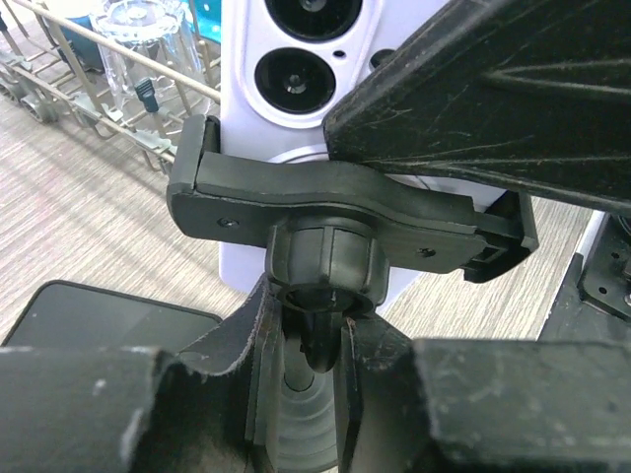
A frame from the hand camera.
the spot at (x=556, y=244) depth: 33 centimeters
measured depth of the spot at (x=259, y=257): 14 centimeters
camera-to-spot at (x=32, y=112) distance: 40 centimeters
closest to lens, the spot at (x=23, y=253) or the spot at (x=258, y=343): the spot at (x=258, y=343)
